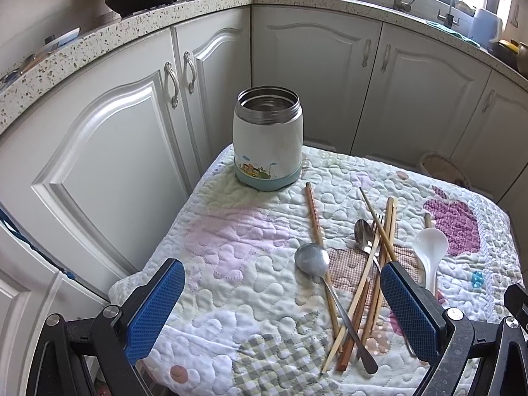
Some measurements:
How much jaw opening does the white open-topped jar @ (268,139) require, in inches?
I'd estimate 3.7 inches.

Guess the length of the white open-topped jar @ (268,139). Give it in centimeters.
I make the white open-topped jar @ (268,139) about 15.4 centimeters.

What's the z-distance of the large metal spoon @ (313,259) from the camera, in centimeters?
The large metal spoon @ (313,259) sits about 28.0 centimeters away.

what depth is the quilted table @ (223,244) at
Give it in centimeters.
Looks like 29.3 centimeters.

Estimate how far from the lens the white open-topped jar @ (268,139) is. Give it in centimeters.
Its depth is about 28.9 centimeters.

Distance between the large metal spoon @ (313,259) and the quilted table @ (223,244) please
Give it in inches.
It comes to 4.5 inches.

